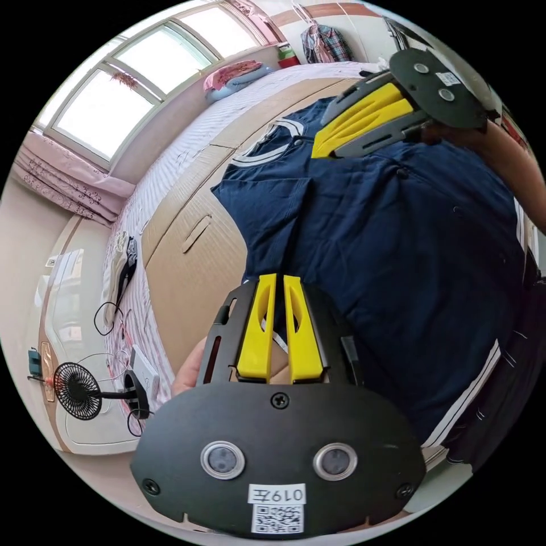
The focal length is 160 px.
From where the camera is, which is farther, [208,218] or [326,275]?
[208,218]

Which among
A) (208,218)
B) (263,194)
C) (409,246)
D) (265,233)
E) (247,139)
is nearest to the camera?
(409,246)

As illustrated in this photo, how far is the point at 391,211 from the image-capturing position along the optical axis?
22.3 centimetres

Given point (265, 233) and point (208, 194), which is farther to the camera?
point (208, 194)

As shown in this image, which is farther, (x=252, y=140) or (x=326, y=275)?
(x=252, y=140)

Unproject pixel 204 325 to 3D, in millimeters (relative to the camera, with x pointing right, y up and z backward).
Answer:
(-174, -117, -356)

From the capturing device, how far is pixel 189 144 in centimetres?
99.8

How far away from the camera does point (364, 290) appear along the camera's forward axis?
221mm

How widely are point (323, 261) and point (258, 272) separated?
0.381 feet

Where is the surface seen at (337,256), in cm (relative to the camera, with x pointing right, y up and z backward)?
(10.3, 3.4, -25.6)

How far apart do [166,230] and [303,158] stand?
1.982 ft

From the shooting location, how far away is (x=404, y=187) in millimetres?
215

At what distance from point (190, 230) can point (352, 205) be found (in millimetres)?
492

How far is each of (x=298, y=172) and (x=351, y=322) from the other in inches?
13.46

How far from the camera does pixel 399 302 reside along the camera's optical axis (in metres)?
0.194

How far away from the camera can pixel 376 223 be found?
23.3 cm

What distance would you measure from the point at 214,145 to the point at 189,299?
0.786 m

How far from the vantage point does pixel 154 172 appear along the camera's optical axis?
1.282 metres

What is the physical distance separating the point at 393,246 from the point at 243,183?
1.324 ft

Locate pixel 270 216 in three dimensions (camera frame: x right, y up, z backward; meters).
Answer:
(-0.012, 0.127, -0.327)

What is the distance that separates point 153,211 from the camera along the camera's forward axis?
2.709 feet

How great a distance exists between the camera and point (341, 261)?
0.250m

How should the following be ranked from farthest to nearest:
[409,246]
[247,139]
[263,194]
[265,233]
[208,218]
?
[247,139], [208,218], [263,194], [265,233], [409,246]
